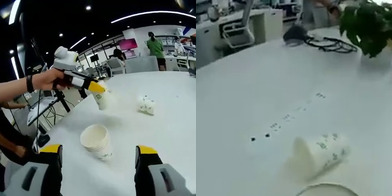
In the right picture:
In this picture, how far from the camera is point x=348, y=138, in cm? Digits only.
35.9

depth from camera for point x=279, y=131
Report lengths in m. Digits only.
0.392

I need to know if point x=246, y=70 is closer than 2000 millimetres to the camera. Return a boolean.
true

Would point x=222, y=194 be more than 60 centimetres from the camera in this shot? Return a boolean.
false

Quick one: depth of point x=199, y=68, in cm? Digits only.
77.4

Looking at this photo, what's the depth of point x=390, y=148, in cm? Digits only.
32.5

